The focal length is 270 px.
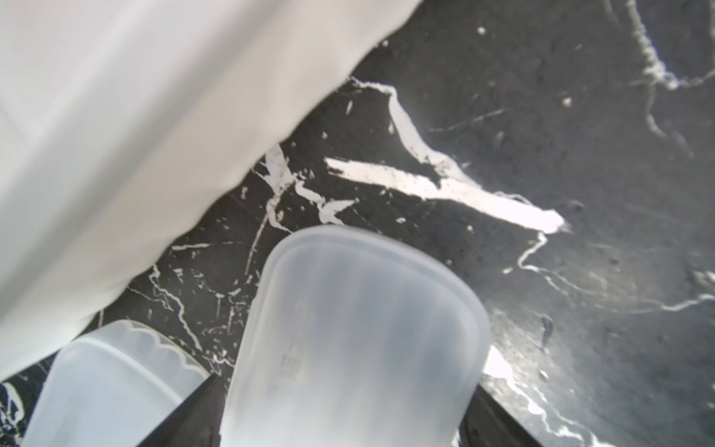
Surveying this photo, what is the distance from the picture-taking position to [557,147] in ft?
0.28

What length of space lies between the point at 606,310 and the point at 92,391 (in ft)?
0.63

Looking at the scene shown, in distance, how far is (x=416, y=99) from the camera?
90mm

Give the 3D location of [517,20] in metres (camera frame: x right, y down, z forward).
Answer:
(0.048, -0.057, 0.085)

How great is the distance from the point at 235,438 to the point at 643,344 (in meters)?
0.14

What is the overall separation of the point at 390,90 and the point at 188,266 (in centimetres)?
10.0

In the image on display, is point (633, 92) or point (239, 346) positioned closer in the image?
point (633, 92)

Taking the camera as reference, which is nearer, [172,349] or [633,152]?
[633,152]

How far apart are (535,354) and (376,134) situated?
88 millimetres

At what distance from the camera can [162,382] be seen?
97 mm

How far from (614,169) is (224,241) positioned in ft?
0.44

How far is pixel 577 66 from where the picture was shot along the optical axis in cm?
8.5

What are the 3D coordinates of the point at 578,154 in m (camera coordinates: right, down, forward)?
(0.068, -0.019, 0.086)

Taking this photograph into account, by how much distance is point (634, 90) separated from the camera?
0.08m

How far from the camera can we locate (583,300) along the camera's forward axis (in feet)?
0.29

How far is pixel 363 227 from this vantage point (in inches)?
3.75

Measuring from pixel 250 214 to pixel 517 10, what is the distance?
0.352 feet

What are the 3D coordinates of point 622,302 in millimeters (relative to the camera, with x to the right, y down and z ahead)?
(83, 23, 88)

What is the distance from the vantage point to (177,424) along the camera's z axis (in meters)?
0.07

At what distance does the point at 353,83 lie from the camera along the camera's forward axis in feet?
0.30
